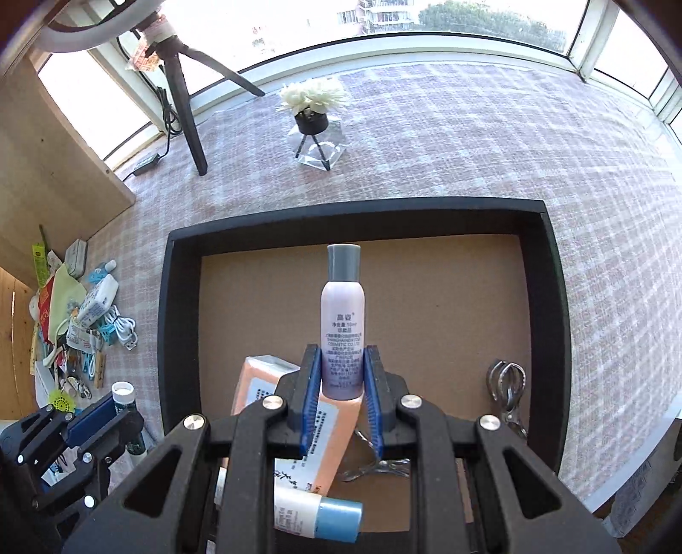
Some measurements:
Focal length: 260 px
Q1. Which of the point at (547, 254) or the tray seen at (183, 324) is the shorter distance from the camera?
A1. The point at (547, 254)

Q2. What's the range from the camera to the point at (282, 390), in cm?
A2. 9 centimetres

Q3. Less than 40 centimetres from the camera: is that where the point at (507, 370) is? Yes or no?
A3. Yes

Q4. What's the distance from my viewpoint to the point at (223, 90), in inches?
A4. 12 inches

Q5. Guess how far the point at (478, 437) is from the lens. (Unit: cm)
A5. 6 centimetres

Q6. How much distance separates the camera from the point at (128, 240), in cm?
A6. 28 centimetres

